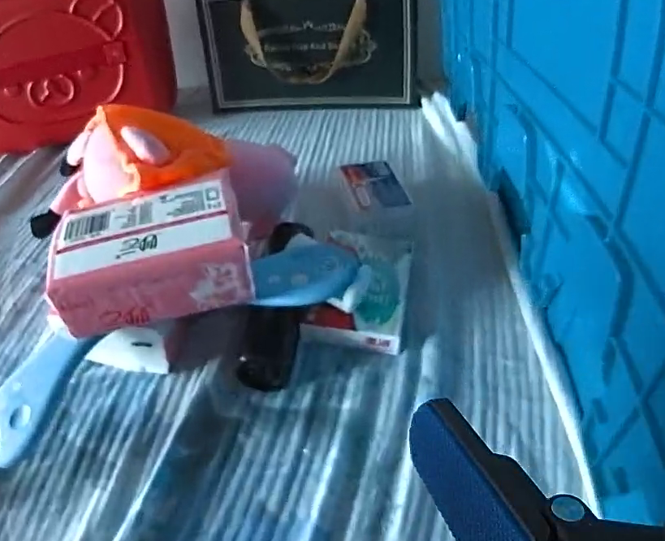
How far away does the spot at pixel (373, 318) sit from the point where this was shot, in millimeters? ~341 millimeters
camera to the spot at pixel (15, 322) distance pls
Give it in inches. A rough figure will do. ~14 inches
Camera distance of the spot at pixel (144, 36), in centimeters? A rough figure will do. ~52 centimeters
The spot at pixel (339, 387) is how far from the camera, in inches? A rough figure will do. ~13 inches
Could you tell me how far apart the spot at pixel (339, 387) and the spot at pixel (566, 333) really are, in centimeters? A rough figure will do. ~16 centimeters
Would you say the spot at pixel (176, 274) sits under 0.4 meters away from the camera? yes
